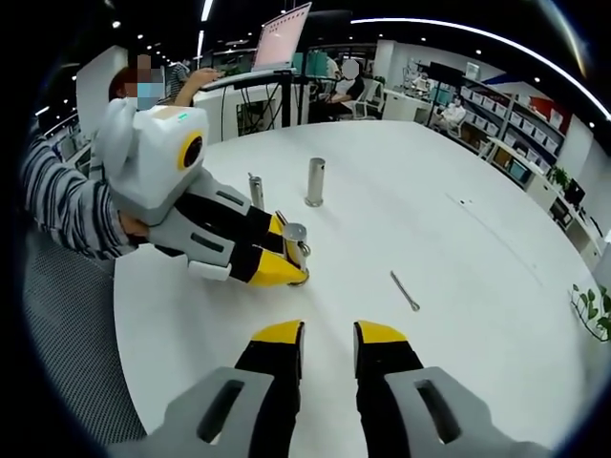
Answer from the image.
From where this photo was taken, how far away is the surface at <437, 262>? 8.7 inches
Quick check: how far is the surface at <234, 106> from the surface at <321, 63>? 34.2 inches
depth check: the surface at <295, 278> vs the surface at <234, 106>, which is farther the surface at <234, 106>
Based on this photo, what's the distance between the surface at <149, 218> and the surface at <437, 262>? 11.5 inches
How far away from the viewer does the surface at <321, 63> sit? 48.8 inches
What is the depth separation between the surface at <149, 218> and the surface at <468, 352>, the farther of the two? 1.7 inches
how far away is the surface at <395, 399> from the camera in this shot 1.6 inches
